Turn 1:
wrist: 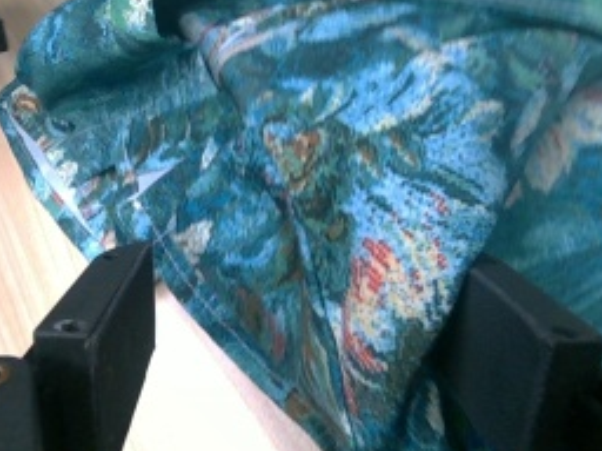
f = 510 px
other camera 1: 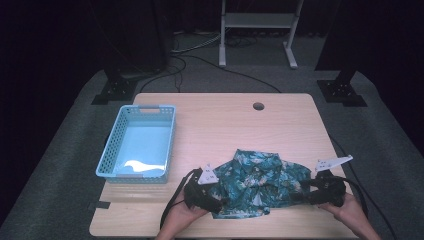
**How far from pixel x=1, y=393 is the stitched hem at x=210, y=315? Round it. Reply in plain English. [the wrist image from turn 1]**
11 centimetres

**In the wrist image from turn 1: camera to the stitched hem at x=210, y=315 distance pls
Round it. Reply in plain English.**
It's roughly 17 centimetres from the lens.

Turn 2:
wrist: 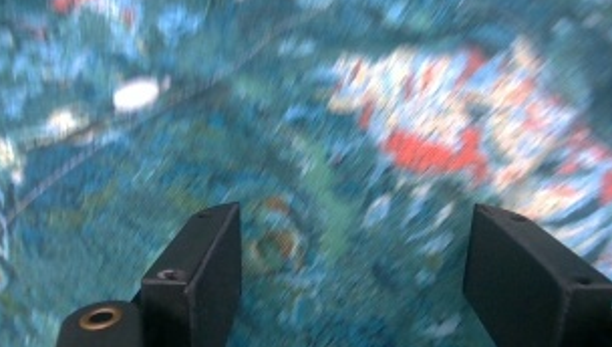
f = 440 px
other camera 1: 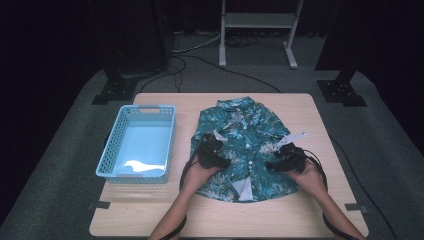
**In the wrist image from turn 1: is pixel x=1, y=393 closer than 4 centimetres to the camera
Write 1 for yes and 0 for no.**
0

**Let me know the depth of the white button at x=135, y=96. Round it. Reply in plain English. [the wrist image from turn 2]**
The white button at x=135, y=96 sits about 13 centimetres away.

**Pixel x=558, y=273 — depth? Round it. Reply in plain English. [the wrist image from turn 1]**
The camera is 14 centimetres from pixel x=558, y=273.

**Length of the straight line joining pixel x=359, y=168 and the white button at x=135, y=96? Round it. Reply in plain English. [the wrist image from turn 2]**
It comes to 7 centimetres.

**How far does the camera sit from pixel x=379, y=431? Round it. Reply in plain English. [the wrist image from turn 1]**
About 11 centimetres from the camera.

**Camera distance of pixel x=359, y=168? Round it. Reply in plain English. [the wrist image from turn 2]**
Its depth is about 12 centimetres.

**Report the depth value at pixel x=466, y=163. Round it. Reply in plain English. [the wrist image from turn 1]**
The camera is 12 centimetres from pixel x=466, y=163.

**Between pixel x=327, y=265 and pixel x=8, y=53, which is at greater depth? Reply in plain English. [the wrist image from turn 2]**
Looks like pixel x=8, y=53.

